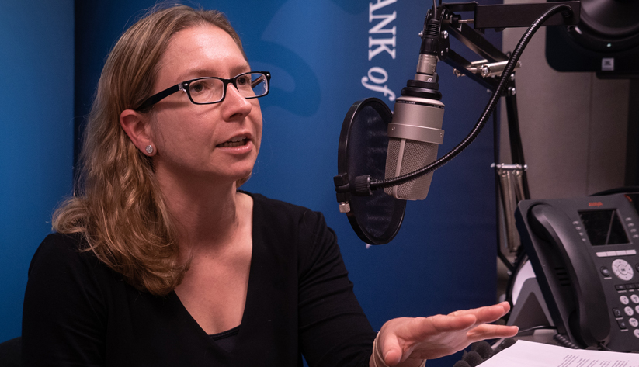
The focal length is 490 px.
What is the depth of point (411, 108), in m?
0.65
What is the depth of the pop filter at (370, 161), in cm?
69.6
